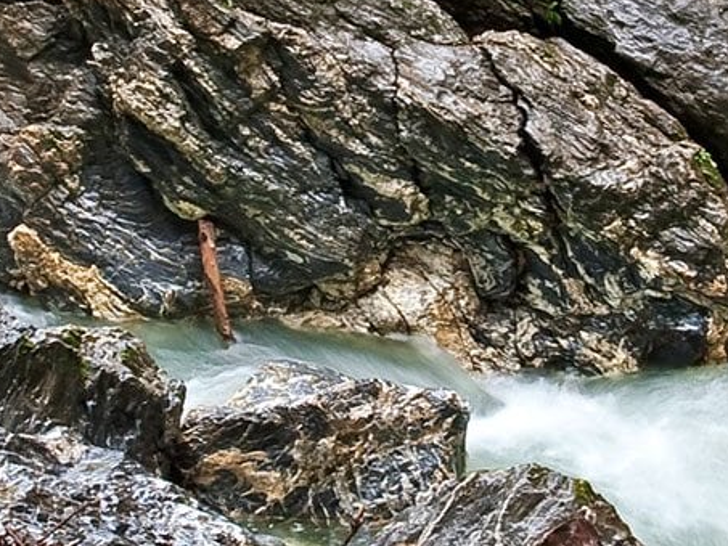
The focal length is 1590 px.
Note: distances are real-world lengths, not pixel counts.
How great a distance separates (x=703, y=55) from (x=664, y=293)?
1.31m

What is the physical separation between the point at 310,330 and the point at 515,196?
4.87 feet

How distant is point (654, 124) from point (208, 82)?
246cm

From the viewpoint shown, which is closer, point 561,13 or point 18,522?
point 18,522

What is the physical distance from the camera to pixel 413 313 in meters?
9.19

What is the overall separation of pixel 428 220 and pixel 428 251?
0.25 m

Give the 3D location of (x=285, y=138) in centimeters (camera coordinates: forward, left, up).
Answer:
(889, 45, 75)

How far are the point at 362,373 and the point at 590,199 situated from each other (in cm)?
154

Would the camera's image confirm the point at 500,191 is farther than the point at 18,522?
Yes

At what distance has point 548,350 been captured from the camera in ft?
29.5

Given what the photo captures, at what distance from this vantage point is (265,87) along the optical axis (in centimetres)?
881

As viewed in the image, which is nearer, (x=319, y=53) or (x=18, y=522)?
(x=18, y=522)

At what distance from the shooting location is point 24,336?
5962mm

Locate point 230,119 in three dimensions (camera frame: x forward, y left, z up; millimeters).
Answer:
(8920, 754, 862)

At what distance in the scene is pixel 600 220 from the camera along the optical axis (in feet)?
28.2

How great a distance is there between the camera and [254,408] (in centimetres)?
618

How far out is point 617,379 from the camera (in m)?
8.84

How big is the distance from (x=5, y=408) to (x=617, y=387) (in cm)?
390

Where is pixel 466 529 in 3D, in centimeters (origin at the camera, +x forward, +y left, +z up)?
(515, -33, -83)

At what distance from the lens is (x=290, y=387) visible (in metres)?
6.44

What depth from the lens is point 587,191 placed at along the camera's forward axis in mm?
8528
